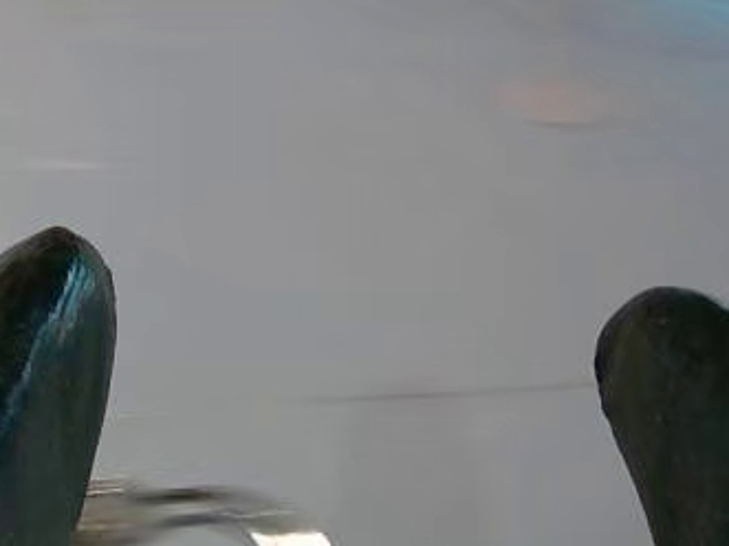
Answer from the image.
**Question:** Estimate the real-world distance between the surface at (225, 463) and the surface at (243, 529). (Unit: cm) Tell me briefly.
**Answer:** About 1.6 cm apart.

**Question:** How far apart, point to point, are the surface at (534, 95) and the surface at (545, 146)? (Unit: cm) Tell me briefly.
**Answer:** Approximately 4.9 cm.

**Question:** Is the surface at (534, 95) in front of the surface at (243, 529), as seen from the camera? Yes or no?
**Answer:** No.

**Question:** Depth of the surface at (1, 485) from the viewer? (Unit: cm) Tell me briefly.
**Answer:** The depth is 6.3 cm.

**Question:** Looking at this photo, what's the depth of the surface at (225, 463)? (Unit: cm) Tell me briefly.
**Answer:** 17.5 cm from the camera.

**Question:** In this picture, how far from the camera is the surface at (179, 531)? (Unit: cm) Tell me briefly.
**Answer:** Close to 16.0 cm.

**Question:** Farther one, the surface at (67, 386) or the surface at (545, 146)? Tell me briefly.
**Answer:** My answer is the surface at (545, 146).

